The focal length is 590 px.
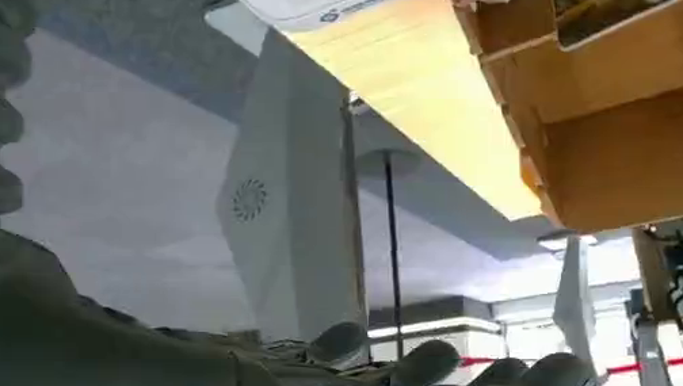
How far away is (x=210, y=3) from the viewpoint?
145.9 centimetres

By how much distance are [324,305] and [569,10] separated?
1.07 m

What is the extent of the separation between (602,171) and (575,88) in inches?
1.66

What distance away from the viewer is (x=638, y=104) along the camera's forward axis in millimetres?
272

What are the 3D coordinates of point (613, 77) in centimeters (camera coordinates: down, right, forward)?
(-5.4, 12.7, 26.4)

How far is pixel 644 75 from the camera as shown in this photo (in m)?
0.26

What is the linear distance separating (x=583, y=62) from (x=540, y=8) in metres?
0.07

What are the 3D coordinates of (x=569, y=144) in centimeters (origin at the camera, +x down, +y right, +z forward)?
(-2.5, 11.5, 28.6)

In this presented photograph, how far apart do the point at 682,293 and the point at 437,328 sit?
4028mm

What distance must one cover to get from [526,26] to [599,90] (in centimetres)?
8.5

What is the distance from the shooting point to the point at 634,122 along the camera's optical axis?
0.890ft

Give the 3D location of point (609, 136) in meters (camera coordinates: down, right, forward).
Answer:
(-0.028, 0.131, 0.276)

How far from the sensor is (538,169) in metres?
0.26

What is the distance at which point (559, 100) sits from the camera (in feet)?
0.92

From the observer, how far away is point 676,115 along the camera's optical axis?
26.2 centimetres

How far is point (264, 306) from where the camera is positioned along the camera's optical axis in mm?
1215

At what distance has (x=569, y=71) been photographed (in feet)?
0.87
